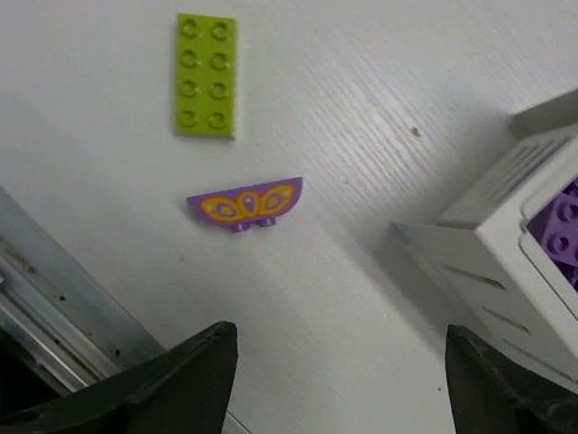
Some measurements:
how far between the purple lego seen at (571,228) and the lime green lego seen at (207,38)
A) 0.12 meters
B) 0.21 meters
B) 0.21 meters
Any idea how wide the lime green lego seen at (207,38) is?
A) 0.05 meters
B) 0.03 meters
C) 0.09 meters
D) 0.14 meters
B) 0.03 meters
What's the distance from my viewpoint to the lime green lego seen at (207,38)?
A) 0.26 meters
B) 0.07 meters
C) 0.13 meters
A) 0.26 meters
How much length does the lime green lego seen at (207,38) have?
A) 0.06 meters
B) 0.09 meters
A) 0.06 meters
